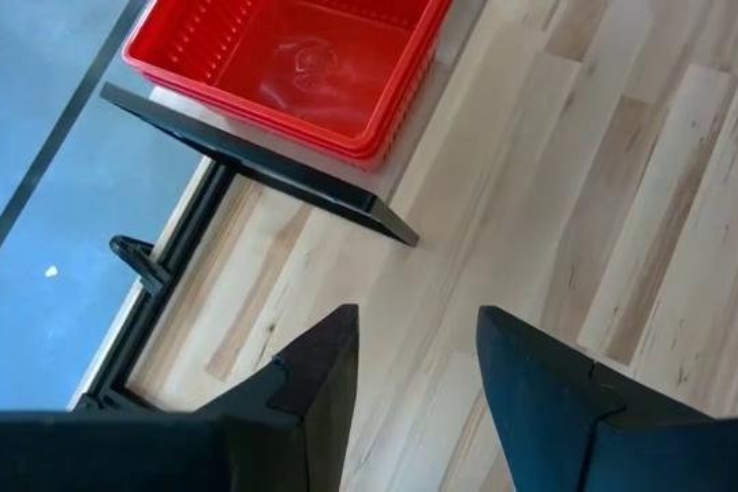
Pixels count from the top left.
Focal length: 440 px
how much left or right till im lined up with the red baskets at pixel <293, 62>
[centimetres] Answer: left 7.4 centimeters
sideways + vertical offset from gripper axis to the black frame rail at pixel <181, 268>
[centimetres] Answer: left 21.8 centimeters, then down 11.4 centimeters
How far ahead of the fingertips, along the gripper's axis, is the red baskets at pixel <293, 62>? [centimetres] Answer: approx. 22.9 centimeters
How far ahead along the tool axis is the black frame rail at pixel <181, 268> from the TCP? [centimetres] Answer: approx. 31.5 centimeters
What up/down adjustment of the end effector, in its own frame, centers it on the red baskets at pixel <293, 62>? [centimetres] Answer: up 7.3 centimeters
